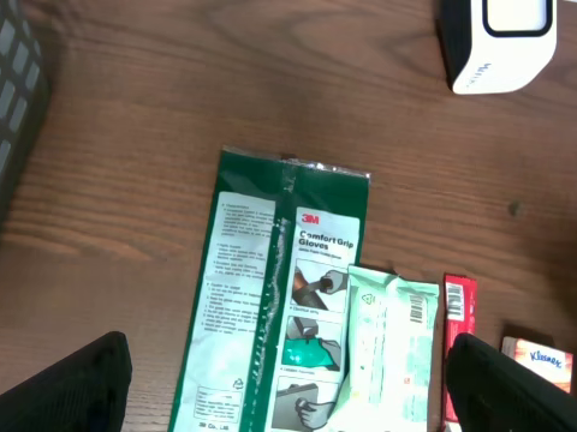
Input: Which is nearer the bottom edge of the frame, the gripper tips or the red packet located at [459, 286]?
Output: The gripper tips.
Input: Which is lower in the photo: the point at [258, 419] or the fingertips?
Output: The point at [258, 419].
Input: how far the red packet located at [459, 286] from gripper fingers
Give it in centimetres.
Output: Roughly 30.7 centimetres.
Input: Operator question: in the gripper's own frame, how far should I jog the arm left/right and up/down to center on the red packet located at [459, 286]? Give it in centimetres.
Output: 15.9 centimetres to the right and 14.1 centimetres down.
